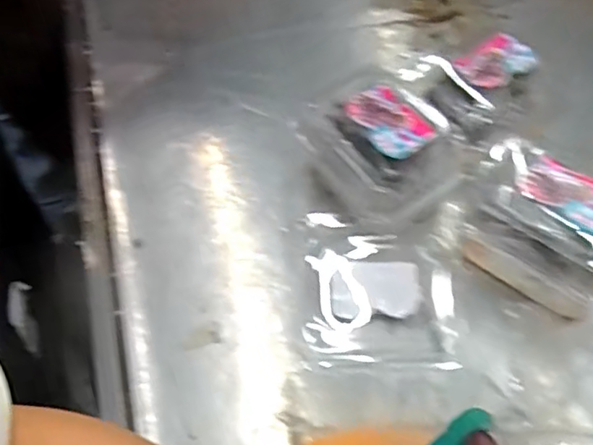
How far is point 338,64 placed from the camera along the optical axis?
2.997 feet

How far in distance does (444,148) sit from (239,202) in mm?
247

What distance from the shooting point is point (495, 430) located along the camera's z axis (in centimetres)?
29.2

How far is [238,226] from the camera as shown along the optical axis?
676 millimetres

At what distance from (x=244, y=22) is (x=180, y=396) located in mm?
585

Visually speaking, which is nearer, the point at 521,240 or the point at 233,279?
the point at 521,240

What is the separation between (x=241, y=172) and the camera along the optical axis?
737 mm

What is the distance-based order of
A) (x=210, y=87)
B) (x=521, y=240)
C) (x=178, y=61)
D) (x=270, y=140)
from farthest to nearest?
1. (x=178, y=61)
2. (x=210, y=87)
3. (x=270, y=140)
4. (x=521, y=240)

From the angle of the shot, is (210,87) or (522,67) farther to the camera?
(210,87)

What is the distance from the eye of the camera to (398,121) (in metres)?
0.62

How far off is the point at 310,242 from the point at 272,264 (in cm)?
5.6

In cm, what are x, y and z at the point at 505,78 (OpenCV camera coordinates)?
(24.2, -16.7, 67.2)

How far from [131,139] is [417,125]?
15.30 inches

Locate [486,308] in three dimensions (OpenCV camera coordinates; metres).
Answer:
(0.201, 0.091, 0.613)

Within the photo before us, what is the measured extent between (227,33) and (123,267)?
443 millimetres

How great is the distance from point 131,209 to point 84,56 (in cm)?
32.4

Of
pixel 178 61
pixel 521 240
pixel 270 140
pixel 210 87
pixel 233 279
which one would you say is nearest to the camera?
pixel 521 240

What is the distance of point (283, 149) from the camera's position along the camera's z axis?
0.75 meters

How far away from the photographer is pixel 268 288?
63.0 centimetres

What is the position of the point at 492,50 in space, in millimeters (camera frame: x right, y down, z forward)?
(237, -208, 700)

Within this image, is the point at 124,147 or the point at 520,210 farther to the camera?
the point at 124,147

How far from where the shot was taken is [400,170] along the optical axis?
59.6 cm

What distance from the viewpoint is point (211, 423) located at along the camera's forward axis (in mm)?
561
